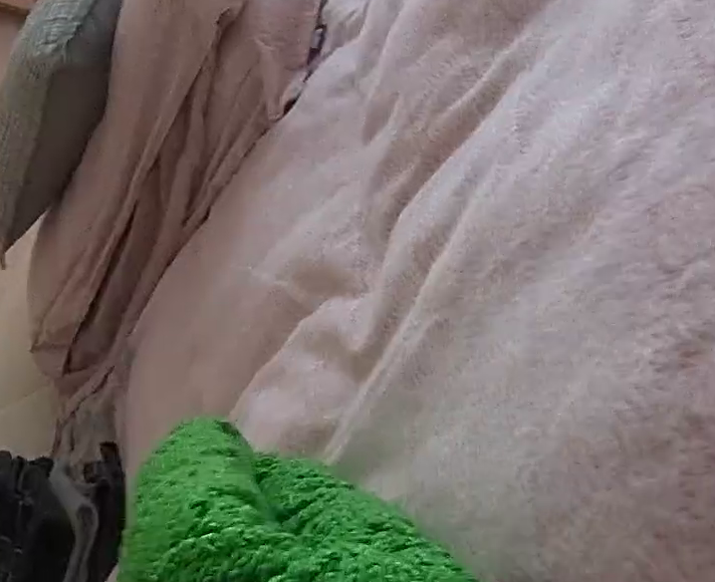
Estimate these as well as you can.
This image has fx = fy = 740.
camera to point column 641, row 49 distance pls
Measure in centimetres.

17.1cm

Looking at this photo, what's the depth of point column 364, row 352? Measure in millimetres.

291mm

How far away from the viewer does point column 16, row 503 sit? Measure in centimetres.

64.4cm

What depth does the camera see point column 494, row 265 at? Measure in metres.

0.195m

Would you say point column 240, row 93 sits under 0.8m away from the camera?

yes

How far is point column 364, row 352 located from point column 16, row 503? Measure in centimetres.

51.6cm

